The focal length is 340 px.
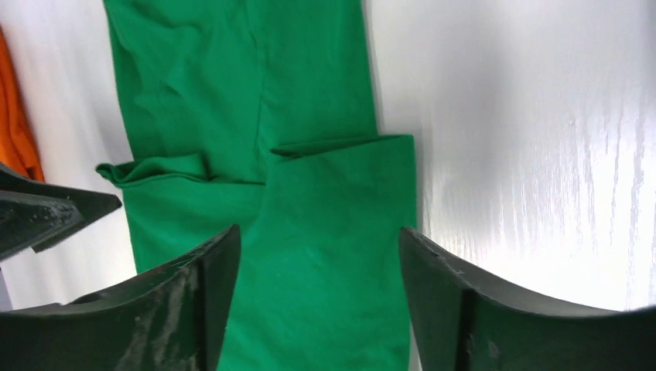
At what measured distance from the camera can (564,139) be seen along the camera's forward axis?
15.1 centimetres

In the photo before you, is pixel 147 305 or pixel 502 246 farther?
pixel 502 246

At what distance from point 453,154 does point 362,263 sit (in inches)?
3.41

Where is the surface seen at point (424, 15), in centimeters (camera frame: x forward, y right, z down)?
(17.1, 4.9, -8.9)

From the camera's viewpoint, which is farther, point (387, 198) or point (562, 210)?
point (387, 198)

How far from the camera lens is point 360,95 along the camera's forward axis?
0.192 m

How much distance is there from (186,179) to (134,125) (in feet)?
0.268

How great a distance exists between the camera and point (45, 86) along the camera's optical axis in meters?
0.380

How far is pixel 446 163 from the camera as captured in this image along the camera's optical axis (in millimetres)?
179

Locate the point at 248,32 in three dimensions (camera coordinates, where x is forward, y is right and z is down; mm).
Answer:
(221, -53, -103)

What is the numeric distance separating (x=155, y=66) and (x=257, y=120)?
0.109m

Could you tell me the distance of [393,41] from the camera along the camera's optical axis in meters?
0.181

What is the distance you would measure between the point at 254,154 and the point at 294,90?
0.055m

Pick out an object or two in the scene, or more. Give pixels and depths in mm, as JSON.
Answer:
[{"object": "cloth", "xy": [318, 232], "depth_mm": 207}]

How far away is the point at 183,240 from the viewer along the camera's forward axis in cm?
26.7

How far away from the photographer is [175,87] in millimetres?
253

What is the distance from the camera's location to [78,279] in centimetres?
43.7
